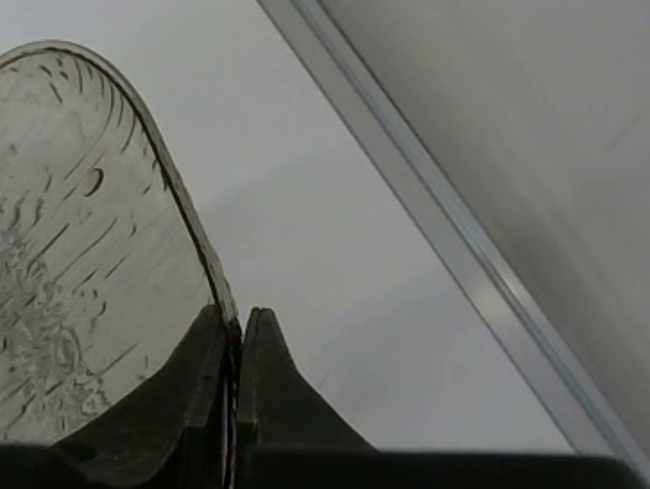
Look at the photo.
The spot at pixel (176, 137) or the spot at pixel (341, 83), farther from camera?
the spot at pixel (341, 83)

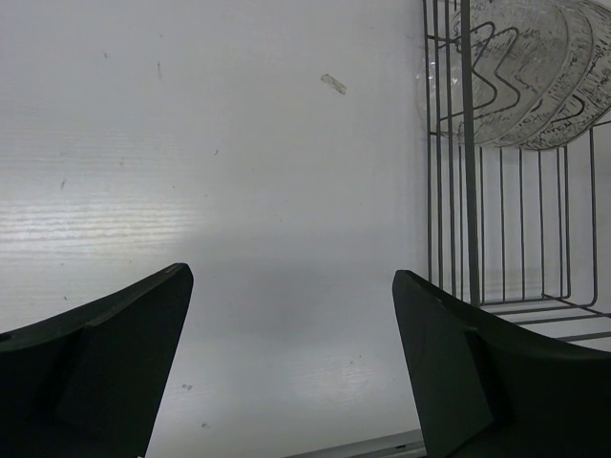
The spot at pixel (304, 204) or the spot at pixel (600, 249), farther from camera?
the spot at pixel (600, 249)

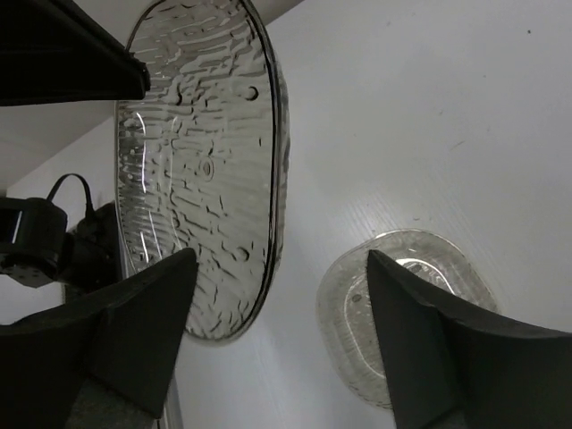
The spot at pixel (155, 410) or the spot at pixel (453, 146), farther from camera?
the spot at pixel (453, 146)

